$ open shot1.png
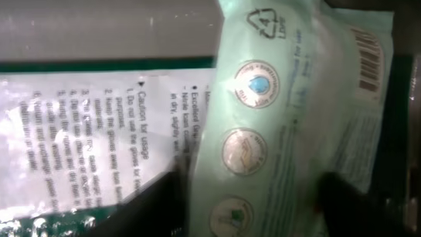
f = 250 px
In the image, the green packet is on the right.
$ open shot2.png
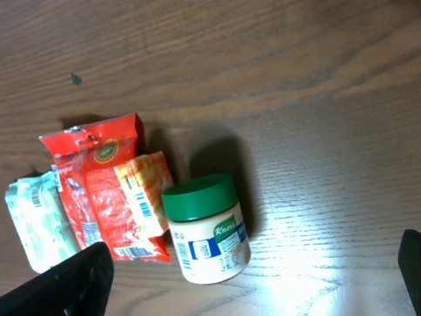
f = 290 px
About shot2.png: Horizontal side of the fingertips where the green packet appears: left
